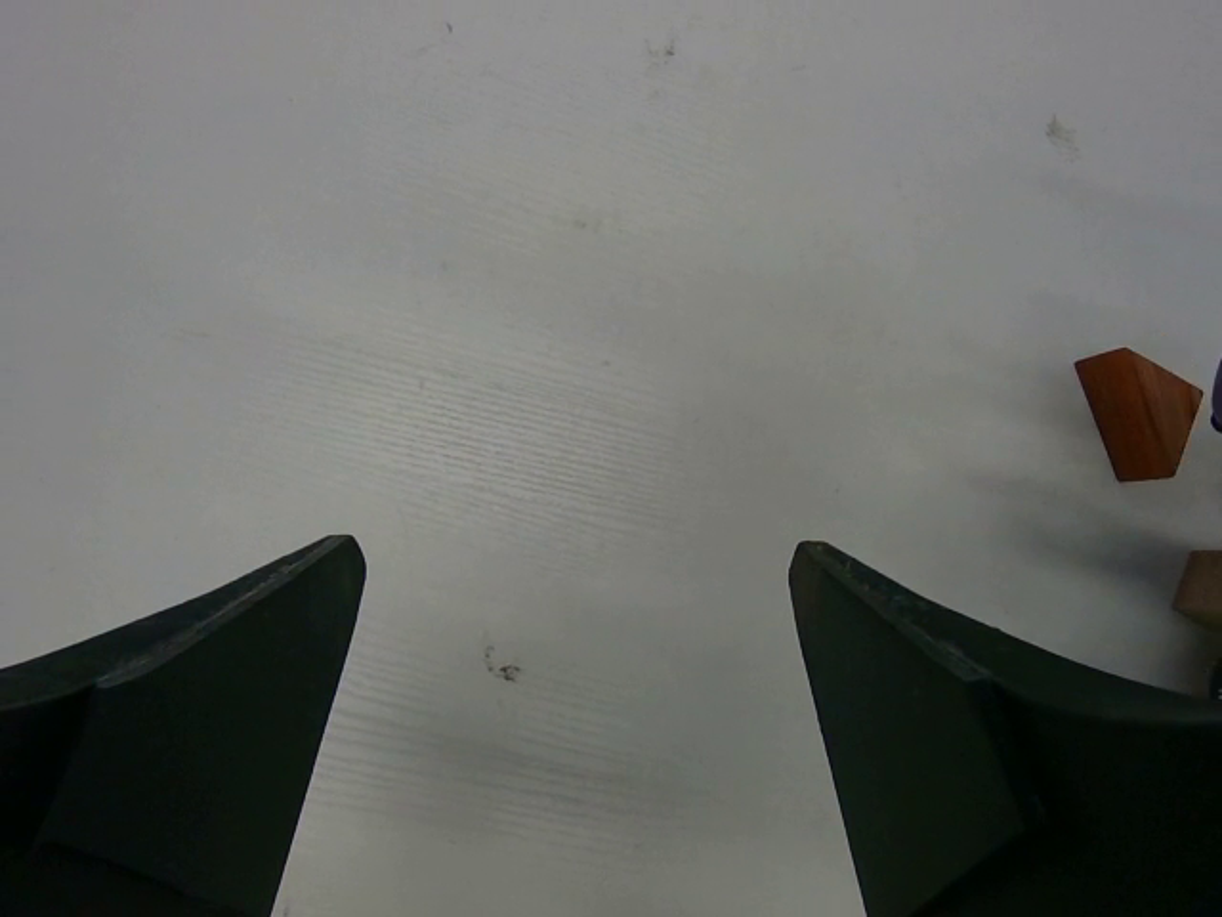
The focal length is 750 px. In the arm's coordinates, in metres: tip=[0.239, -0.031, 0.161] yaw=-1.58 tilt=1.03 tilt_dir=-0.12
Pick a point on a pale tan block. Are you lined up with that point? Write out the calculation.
Pale tan block: at (1201, 587)
Going straight down, the gripper lands at: (525, 563)
Gap right in the picture ≈ 0.301 m
Gap up in the picture ≈ -0.010 m
Picture right, in the arm's axes = (cos(yaw), sin(yaw)) = (cos(-1.58), sin(-1.58)) = (-0.009, -1.000)
Picture up, in the arm's axes = (-sin(yaw), cos(yaw)) = (1.000, -0.009)
Move = gap right × picture right + gap up × picture up = 0.301 × (-0.009, -1.000) + (-0.010) × (1.000, -0.009) = (-0.013, -0.301) m
Target = tip + move = (0.239, -0.031) + (-0.013, -0.301) = (0.226, -0.332) m
Distance to move = √((-0.013)² + (-0.301)²) = 0.301 m
Lined up (within 0.02 m)? 0.301 ≥ 0.02, so no
